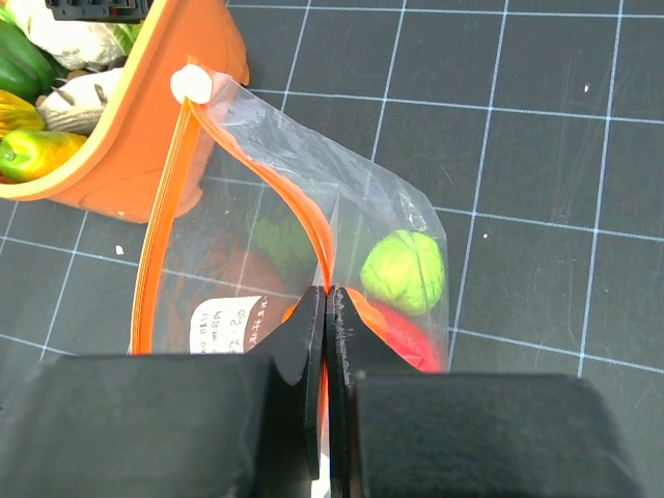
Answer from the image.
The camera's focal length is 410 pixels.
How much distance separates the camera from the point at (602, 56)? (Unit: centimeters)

38.3 cm

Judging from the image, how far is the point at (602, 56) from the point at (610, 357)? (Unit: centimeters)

27.9 cm

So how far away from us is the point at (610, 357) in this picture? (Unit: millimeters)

334 mm

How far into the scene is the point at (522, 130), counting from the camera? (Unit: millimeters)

385 mm

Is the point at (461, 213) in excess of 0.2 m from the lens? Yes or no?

yes

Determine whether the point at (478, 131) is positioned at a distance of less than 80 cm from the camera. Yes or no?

yes

